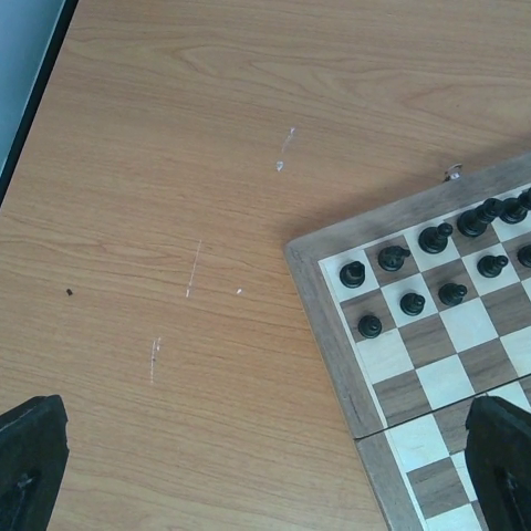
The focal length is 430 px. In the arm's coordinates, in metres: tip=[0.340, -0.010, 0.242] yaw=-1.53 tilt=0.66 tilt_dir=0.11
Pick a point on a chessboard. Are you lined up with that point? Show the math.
Chessboard: pixel (475, 287)
Going straight down, the gripper lands at: (283, 384)
Error right in the picture ≈ 0.134 m
Error up in the picture ≈ 0.067 m
Picture right, in the arm's axes = (cos(yaw), sin(yaw)) = (cos(-1.53), sin(-1.53)) = (0.041, -0.999)
Picture up, in the arm's axes = (-sin(yaw), cos(yaw)) = (0.999, 0.041)
Move = error right * picture right + error up * picture up = 0.134 * (0.041, -0.999) + 0.067 * (0.999, 0.041) = (0.072, -0.131) m
Target = tip + move = (0.340, -0.010) + (0.072, -0.131) = (0.412, -0.141) m
Length of the move = sqrt(0.072^2 + (-0.131)^2) = 0.149 m
Lined up (within 0.02 m)? 0.149 >= 0.02, so no
